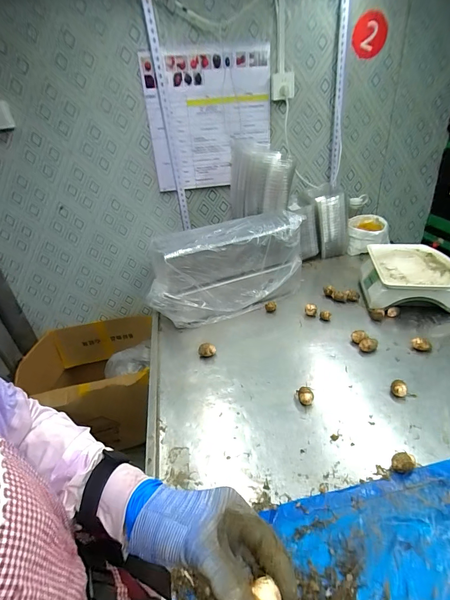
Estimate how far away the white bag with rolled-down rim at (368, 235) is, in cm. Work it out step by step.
Edge pixels: (347, 235), (388, 235)
Real span ≈ 18.4 cm
Span in pixels = 388 - 347 = 41 px
Focal length ≈ 310 px
Distance from the camera = focal length * real span / span in pixels = 310 * 18.4 / 41 = 139.1 cm
